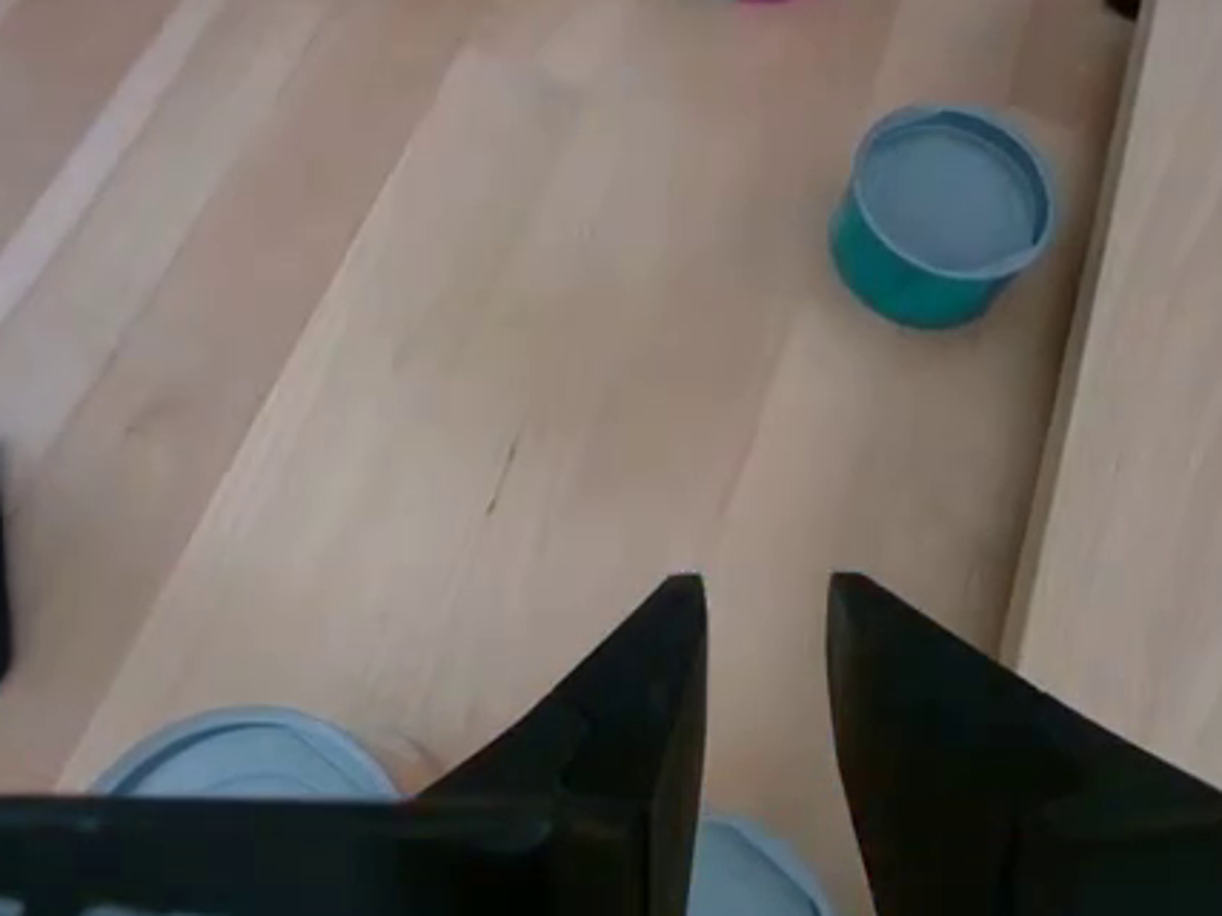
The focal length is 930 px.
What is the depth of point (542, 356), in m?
0.287
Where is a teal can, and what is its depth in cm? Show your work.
Pixel: (942, 221)
Edge pixels: (908, 326), (982, 112)
Apparent span = sqrt((982 - 908)^2 + (326 - 112)^2) = 226 px
True span: about 7.2 cm
Distance from the camera = focal length * true span / apparent span = 930 * 7.2 / 226 = 29.6 cm
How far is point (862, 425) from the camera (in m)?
0.290
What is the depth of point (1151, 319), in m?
0.259
